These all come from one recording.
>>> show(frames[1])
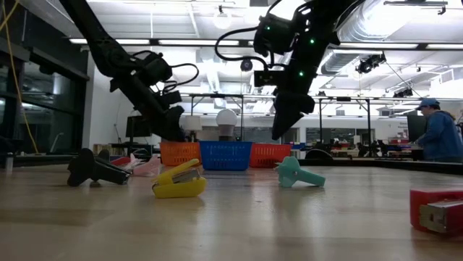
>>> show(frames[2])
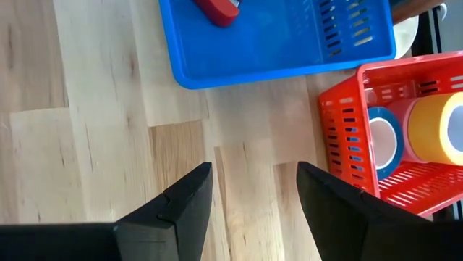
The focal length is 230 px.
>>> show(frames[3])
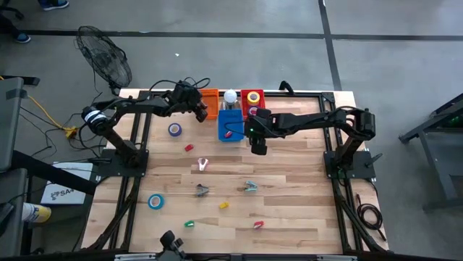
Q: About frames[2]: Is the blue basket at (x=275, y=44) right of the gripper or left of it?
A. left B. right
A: B.
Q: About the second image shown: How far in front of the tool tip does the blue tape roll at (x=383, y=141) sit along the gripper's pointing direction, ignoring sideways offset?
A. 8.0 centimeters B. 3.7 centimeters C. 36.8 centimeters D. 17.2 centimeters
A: A.
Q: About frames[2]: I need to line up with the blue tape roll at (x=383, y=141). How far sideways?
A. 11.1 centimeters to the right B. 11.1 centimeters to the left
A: A.
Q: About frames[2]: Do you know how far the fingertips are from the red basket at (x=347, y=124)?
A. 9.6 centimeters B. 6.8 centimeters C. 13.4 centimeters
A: A.
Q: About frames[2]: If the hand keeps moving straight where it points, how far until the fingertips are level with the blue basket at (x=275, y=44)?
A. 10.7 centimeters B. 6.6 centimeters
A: A.
